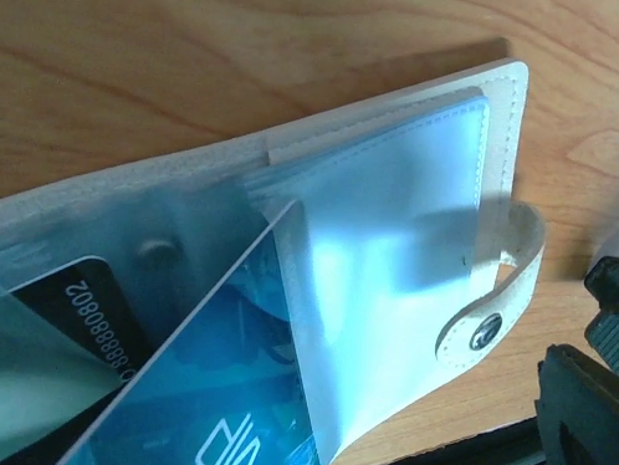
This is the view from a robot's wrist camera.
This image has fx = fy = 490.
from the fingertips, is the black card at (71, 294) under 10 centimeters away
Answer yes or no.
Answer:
yes
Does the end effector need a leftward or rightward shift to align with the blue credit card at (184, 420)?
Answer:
left
